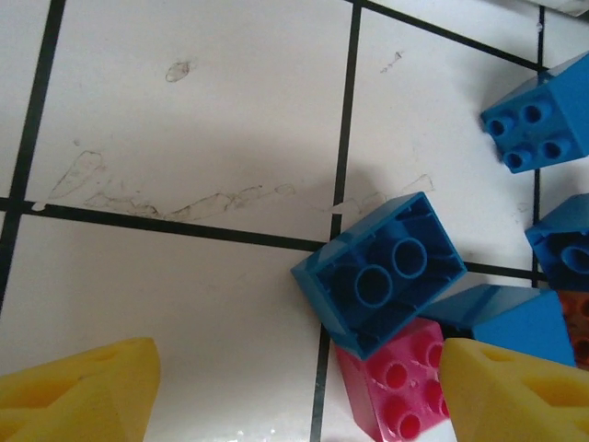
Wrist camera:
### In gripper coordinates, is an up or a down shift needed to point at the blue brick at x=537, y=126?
Shift up.

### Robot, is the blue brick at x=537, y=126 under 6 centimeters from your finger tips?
No

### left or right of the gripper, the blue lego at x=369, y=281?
Right, I think.

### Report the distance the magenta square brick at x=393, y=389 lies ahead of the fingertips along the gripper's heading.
Still 0.7 centimeters.

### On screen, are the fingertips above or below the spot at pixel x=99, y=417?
The fingertips appear above the spot at pixel x=99, y=417 in the picture.

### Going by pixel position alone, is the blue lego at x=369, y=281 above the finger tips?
Yes.

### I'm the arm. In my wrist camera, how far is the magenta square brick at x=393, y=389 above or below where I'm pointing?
Go 2.1 centimeters down.

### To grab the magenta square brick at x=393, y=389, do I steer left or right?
Right, judging by the image.

